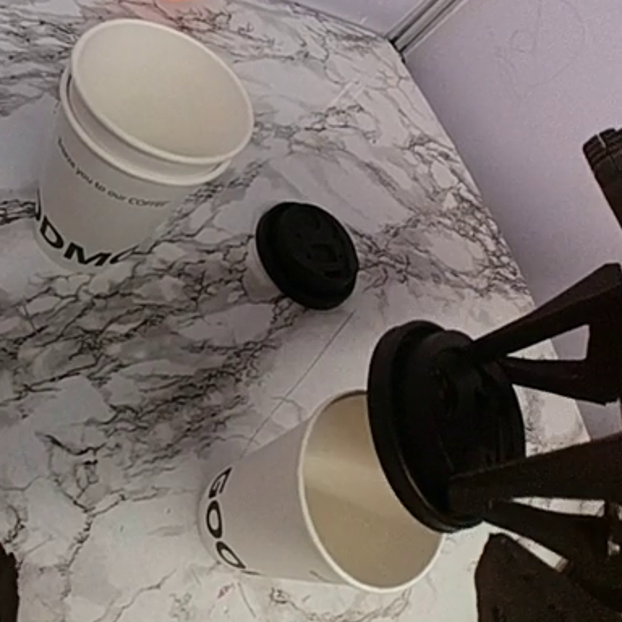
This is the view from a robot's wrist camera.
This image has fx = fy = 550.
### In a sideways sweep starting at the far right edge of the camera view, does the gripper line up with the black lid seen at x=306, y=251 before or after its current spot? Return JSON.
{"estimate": "before"}

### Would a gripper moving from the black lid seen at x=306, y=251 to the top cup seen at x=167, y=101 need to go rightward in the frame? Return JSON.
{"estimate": "no"}

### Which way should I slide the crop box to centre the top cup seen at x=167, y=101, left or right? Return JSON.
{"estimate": "left"}

